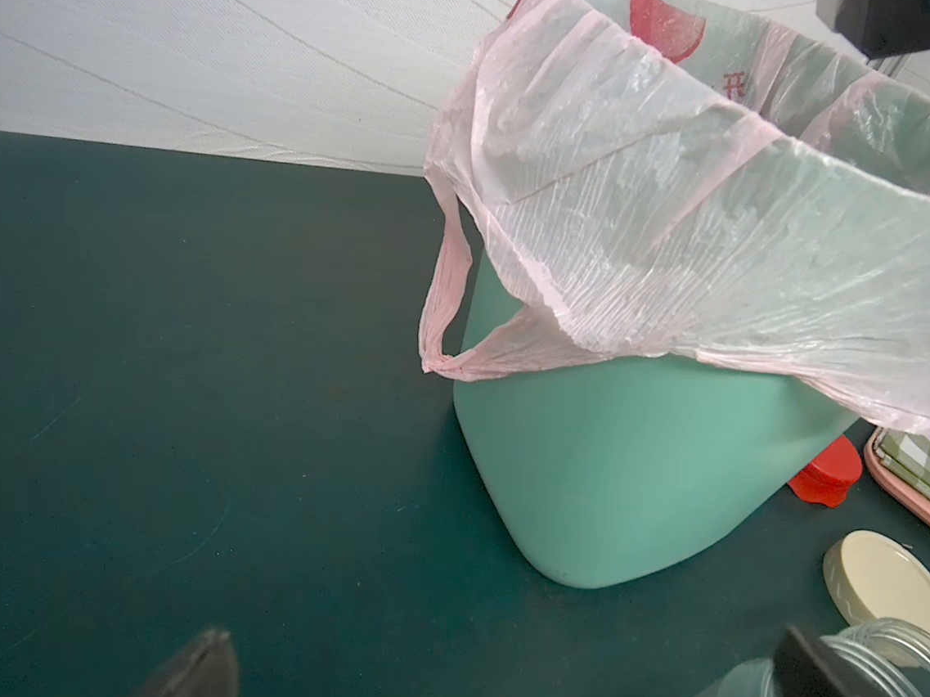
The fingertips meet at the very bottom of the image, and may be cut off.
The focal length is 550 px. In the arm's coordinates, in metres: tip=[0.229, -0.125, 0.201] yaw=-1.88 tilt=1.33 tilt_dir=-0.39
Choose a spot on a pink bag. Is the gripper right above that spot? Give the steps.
Pink bag: pixel (661, 240)
Where the gripper would land: below the picture
Gap right in the picture ≈ 0.049 m
Gap up in the picture ≈ 0.122 m
Picture right, in the arm's axes = (cos(yaw), sin(yaw)) = (cos(-1.88), sin(-1.88)) = (-0.304, -0.953)
Picture up, in the arm's axes = (-sin(yaw), cos(yaw)) = (0.953, -0.304)
Move = gap right × picture right + gap up × picture up = 0.049 × (-0.304, -0.953) + 0.122 × (0.953, -0.304) = (0.101, -0.084) m
New position = tip + move = (0.229, -0.125) + (0.101, -0.084) = (0.330, -0.209) m
Distance to move = √(0.101² + (-0.084)²) = 0.131 m
Lined up (within 0.02 m)? 0.131 ≥ 0.02, so no
